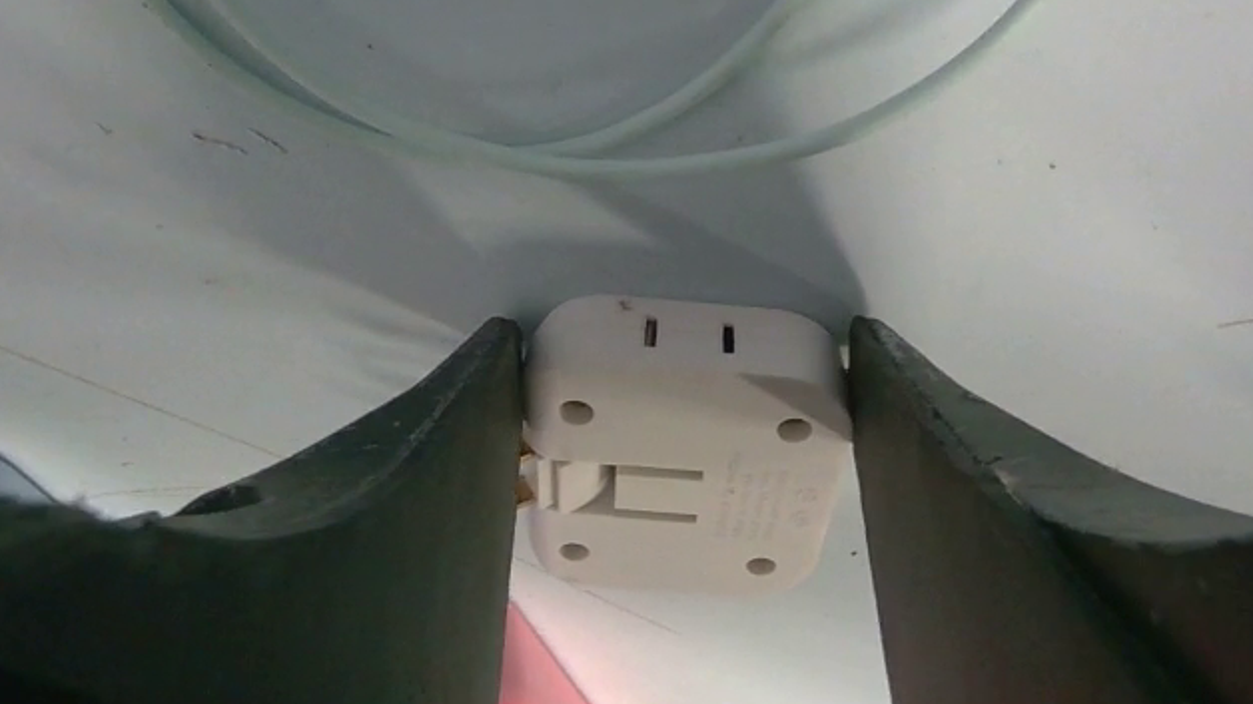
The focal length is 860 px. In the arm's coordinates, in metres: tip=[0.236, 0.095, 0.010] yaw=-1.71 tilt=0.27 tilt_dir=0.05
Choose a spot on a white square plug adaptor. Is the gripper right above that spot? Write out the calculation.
White square plug adaptor: at (687, 413)
Spot straight below the gripper: (694, 341)
Offset right in the image: about -0.001 m
Offset up in the image: about -0.003 m
Image right, in the arm's axes = (cos(yaw), sin(yaw)) = (cos(-1.71), sin(-1.71)) = (-0.139, -0.990)
Image up, in the arm's axes = (-sin(yaw), cos(yaw)) = (0.990, -0.139)
Move = offset right * image right + offset up * image up = -0.001 * (-0.139, -0.990) + (-0.003) * (0.990, -0.139) = (-0.003, 0.001) m
New position = tip + move = (0.236, 0.095) + (-0.003, 0.001) = (0.233, 0.096) m
Length of the move = sqrt((-0.003)^2 + 0.001^2) = 0.003 m
Lined up (within 0.02 m)? 0.003 < 0.02, so yes
